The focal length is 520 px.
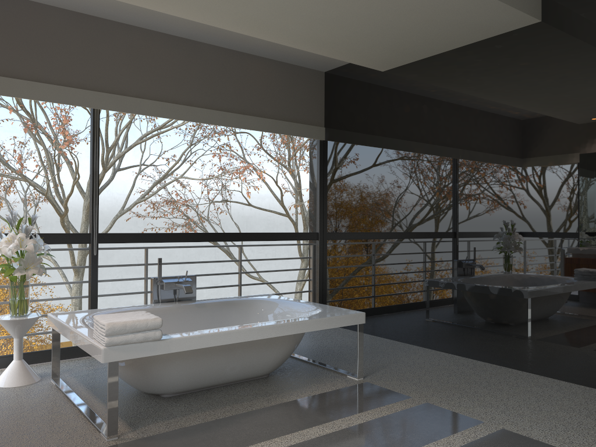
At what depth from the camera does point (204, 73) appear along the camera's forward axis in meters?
5.21

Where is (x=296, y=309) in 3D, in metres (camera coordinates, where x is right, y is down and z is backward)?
(-0.01, 0.76, -4.33)

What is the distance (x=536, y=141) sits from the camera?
13.4 ft

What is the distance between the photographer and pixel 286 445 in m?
2.72

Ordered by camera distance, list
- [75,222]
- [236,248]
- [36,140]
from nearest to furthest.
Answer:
[75,222]
[236,248]
[36,140]

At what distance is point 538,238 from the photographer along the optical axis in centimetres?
406

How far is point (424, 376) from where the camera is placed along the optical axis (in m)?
3.98

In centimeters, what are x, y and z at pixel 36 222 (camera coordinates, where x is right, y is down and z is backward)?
(-286, 4, -565)

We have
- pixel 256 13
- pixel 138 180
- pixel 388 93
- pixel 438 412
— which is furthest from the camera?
pixel 138 180

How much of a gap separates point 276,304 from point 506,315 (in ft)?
6.33

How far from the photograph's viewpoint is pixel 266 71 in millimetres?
5661

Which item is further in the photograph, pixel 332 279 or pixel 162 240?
pixel 332 279

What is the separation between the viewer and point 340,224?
19.4 ft

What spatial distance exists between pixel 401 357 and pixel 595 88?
264cm

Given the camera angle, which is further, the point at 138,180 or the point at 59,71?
the point at 138,180

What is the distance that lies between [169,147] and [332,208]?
2.34 m

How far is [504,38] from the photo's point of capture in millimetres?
4313

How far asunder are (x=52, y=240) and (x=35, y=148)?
208cm

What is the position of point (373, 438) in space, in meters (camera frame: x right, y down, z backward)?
(0.41, 1.20, -2.82)

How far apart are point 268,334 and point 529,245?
2.24 meters

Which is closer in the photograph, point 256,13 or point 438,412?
point 438,412

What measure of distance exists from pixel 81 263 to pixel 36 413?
14196mm

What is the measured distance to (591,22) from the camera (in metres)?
3.77
